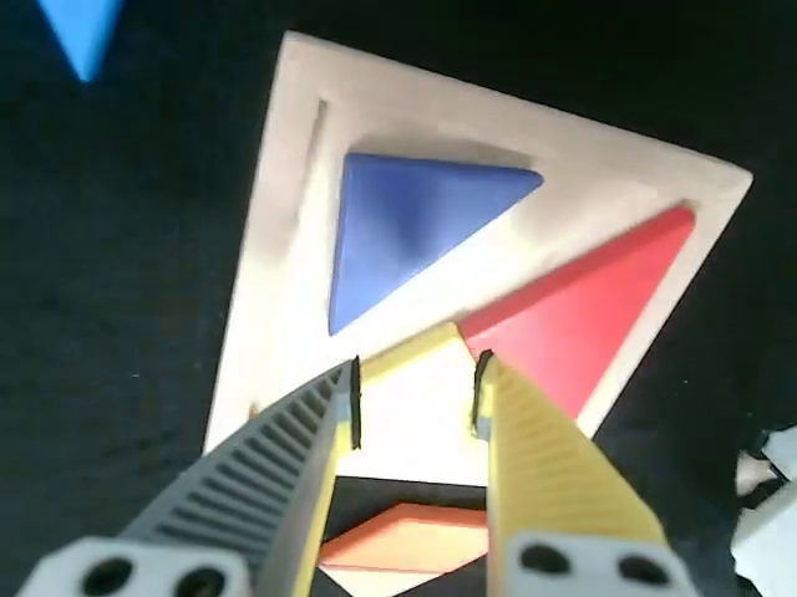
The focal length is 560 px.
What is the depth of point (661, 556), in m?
0.075
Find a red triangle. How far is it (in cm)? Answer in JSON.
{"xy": [585, 312], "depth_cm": 17.3}
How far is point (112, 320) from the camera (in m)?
0.154
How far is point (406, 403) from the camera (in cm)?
17.9
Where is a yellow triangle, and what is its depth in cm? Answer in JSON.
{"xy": [411, 355], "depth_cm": 17.0}
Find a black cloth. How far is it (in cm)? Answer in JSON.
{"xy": [126, 312], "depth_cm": 15.4}
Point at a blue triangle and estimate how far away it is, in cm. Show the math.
Pixel: (399, 224)
Endpoints: (361, 153), (438, 259)
Apparent span = sqrt((438 - 361)^2 + (259 - 153)^2) = 131 px
Physical span: about 3.6 cm
Depth = focal length * physical span / apparent span = 560 * 3.6 / 131 = 15.4 cm
